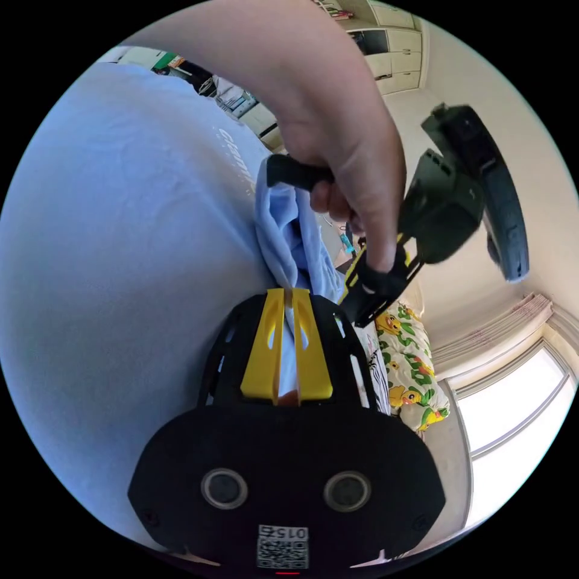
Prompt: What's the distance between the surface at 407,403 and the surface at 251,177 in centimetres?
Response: 133.4 cm

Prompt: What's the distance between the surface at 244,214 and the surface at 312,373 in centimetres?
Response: 19.2 cm

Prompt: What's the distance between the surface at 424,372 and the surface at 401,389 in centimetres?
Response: 29.5 cm

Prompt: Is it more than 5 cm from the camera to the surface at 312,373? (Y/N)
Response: Y

